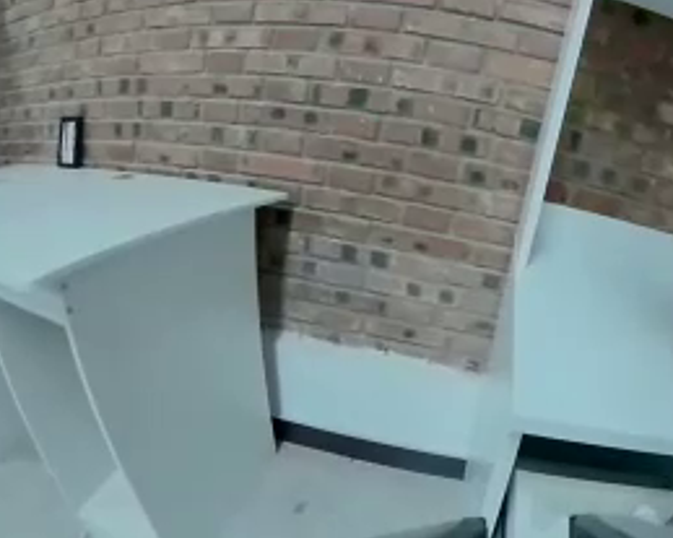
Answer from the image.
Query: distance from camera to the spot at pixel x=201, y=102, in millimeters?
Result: 1023
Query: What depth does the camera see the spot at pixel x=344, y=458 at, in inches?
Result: 44.9
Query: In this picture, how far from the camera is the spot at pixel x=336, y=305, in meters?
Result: 1.035
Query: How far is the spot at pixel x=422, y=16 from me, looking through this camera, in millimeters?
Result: 753
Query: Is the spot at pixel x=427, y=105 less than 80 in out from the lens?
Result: Yep.
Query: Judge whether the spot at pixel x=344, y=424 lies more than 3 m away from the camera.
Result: Nope.
